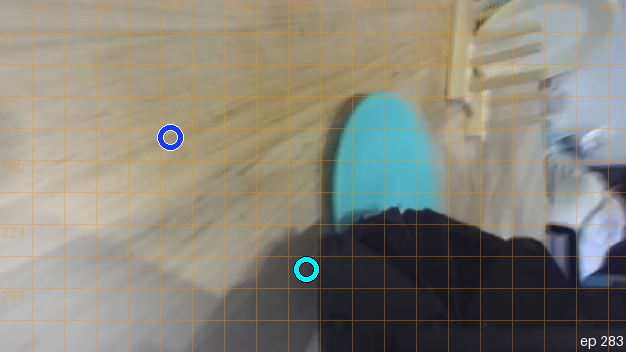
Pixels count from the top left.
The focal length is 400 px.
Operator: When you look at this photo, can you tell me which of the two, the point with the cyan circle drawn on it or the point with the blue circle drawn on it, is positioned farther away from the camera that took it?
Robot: The point with the cyan circle drawn on it.
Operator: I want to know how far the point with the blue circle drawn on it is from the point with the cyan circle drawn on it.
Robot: Approximately 82mm.
